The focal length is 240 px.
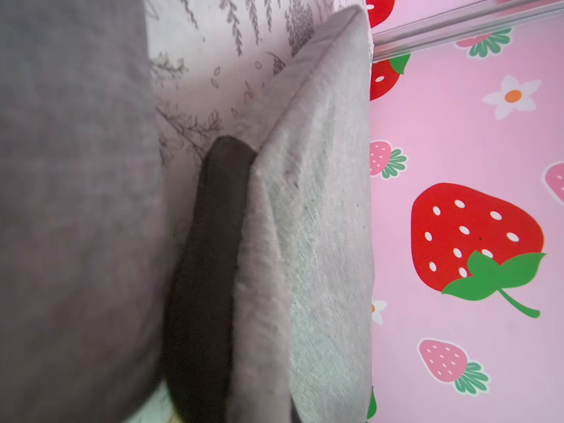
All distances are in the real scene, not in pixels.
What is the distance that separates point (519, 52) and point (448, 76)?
85 mm

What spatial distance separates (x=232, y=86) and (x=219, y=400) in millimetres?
104

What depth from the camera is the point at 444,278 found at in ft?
1.46

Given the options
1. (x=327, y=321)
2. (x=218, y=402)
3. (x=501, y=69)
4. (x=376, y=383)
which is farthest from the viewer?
(x=376, y=383)

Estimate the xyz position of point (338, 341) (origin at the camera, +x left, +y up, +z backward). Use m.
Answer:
(-0.037, -0.081, -0.161)

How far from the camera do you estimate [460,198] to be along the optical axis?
1.454 feet

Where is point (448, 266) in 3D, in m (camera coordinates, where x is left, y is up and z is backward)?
(-0.283, -0.090, -0.443)

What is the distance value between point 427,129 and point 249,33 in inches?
18.17

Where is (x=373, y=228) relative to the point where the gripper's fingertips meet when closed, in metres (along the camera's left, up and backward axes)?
(-0.192, 0.020, -0.407)

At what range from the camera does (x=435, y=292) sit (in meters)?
0.45

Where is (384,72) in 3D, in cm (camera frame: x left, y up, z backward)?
(-20.1, 26.0, -50.9)

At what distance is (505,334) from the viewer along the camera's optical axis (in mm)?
405

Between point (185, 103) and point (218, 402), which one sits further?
point (185, 103)

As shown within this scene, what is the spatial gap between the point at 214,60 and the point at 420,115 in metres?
0.49

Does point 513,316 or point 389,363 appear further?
point 389,363

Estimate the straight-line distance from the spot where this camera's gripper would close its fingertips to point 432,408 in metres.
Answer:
0.52

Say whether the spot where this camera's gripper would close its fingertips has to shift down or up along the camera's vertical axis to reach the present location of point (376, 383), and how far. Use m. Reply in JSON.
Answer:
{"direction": "down", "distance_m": 0.265}

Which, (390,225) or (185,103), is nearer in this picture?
(185,103)

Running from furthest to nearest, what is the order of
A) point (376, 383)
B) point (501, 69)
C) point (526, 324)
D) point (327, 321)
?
point (376, 383) → point (501, 69) → point (526, 324) → point (327, 321)

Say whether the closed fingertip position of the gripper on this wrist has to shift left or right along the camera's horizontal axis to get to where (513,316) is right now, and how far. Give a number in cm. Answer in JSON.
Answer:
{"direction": "right", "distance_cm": 36.2}

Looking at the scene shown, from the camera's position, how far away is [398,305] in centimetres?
47.2

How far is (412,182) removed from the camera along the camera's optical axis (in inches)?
18.74

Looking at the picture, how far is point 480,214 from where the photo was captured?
430 millimetres

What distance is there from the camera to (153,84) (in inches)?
2.71

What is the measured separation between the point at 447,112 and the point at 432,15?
0.15 metres

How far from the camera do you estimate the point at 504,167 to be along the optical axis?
1.382ft

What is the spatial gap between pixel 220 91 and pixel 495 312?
0.52 metres
